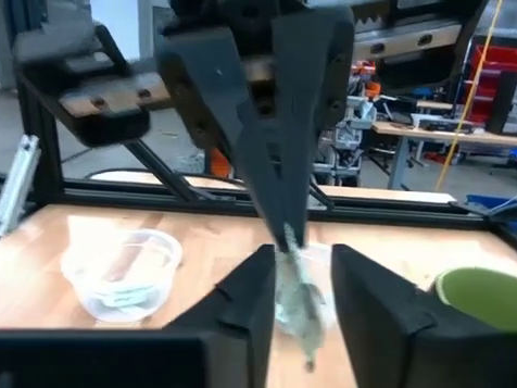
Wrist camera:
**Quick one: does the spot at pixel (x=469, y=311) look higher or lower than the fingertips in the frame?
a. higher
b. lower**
b

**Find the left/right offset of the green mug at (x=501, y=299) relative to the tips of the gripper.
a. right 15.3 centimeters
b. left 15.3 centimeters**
a

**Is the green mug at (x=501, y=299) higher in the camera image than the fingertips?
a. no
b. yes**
a

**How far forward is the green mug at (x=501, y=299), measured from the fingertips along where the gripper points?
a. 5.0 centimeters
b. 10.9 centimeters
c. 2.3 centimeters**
b

